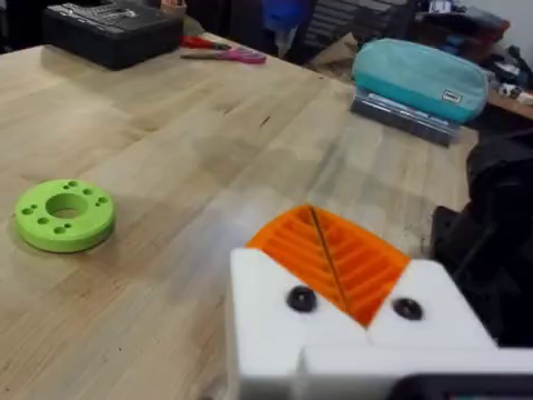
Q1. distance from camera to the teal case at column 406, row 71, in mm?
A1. 752 millimeters

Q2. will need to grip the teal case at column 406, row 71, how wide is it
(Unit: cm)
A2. 11.4 centimeters

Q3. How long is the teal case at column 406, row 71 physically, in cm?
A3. 23.9 centimeters

